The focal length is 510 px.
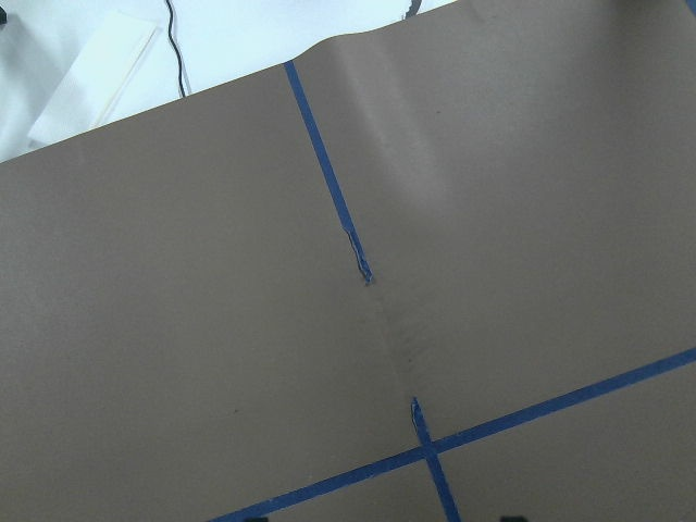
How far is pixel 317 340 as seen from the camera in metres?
0.445

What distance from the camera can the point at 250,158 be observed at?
1.654ft

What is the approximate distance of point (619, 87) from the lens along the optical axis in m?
0.482

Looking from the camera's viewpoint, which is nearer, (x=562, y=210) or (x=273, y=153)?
(x=562, y=210)

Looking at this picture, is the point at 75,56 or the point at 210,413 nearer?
the point at 210,413

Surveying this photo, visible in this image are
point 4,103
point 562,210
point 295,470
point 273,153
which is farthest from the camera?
point 4,103

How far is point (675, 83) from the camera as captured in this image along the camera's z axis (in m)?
0.477

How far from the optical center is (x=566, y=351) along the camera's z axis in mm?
420

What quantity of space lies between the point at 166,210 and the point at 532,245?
34.7 cm

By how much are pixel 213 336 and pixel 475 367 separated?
23.1 centimetres

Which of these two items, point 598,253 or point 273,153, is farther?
point 273,153

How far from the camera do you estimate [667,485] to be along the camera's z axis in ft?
1.259

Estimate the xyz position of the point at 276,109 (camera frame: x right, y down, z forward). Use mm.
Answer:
(-73, -158, 517)

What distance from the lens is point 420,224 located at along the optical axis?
46.5 cm

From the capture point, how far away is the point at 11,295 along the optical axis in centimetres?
48.9

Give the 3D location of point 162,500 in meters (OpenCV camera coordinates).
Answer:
(-0.155, 0.198, 0.421)

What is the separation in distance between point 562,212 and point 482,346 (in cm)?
14.2

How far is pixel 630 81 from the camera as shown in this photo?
48.3cm

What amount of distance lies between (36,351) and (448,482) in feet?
1.272

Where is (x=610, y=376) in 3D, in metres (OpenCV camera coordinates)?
(0.213, 0.092, 0.410)

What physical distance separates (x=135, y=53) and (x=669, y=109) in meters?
0.628

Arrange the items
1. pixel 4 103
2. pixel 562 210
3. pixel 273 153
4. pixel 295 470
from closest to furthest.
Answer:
pixel 295 470 → pixel 562 210 → pixel 273 153 → pixel 4 103

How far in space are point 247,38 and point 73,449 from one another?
51.7 centimetres
